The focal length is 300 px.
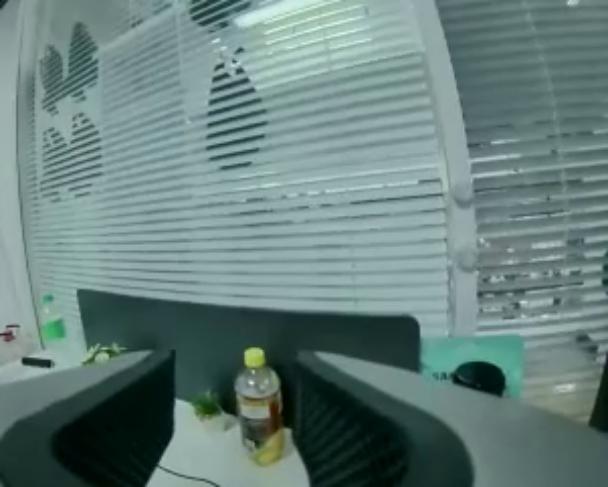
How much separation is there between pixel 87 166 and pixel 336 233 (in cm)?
69.6

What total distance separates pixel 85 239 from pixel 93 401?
86.2cm

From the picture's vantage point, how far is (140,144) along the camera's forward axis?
0.621 meters

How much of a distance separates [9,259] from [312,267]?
1729 mm

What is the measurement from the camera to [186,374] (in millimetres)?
585

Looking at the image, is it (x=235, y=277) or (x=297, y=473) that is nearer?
(x=297, y=473)

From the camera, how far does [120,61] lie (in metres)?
0.602

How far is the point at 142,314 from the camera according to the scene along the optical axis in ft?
1.949

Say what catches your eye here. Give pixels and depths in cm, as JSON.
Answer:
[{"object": "yellow-capped bottle", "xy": [255, 405], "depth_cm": 43.9}]

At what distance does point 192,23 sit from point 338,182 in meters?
0.477

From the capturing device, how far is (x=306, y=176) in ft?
1.708

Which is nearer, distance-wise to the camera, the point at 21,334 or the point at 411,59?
the point at 411,59

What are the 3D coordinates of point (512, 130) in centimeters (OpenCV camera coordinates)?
(31.6, -15.5, 40.7)

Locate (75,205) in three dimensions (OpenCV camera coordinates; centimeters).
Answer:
(-65.4, -9.5, 72.0)

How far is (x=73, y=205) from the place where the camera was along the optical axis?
2.372 ft

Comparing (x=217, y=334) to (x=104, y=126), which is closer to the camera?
(x=217, y=334)

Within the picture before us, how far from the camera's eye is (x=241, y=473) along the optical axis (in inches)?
17.47

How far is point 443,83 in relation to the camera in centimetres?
40.3
